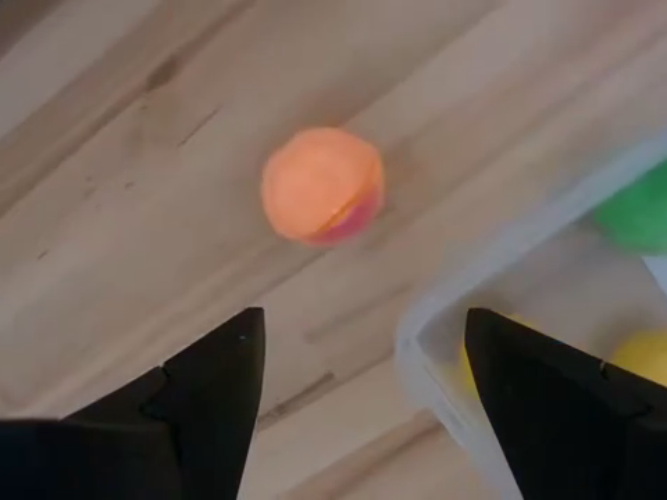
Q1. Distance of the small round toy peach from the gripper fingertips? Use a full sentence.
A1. The Euclidean distance from the gripper fingertips to the small round toy peach is 87 mm.

